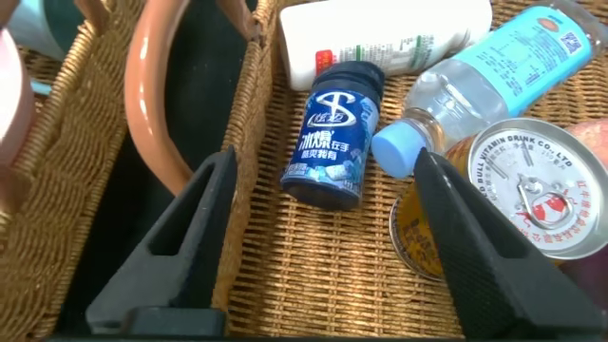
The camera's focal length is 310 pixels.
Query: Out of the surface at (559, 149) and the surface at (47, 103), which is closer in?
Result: the surface at (559, 149)
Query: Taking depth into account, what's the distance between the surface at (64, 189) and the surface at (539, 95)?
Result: 28.9 cm
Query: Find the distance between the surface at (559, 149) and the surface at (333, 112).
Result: 10.8 cm
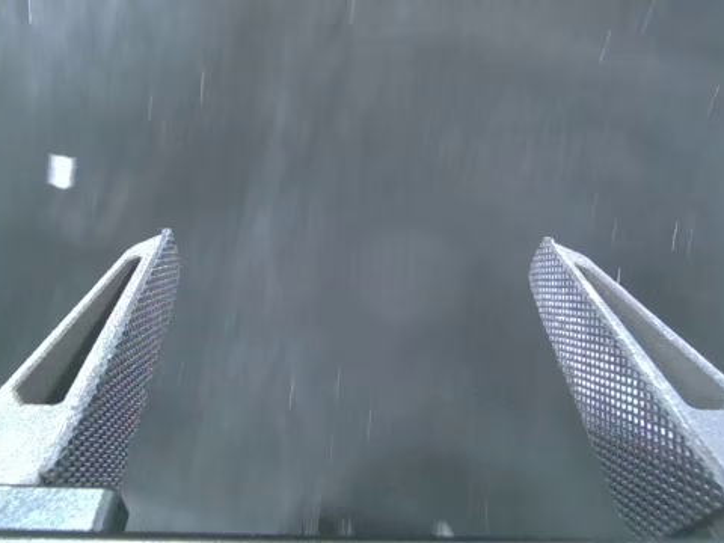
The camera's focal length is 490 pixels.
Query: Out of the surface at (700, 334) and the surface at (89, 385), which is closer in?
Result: the surface at (89, 385)
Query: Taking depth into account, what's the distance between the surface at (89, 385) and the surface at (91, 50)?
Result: 37.1 cm
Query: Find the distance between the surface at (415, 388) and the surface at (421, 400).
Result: 0.8 cm
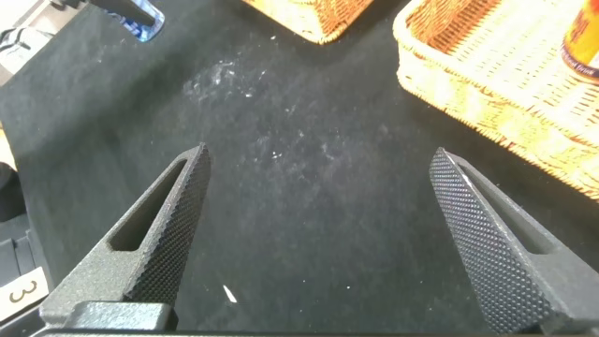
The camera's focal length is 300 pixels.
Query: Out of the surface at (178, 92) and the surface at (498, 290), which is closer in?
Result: the surface at (498, 290)
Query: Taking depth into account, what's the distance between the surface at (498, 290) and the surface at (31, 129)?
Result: 70.1 cm
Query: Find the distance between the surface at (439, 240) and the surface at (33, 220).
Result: 54.0 cm
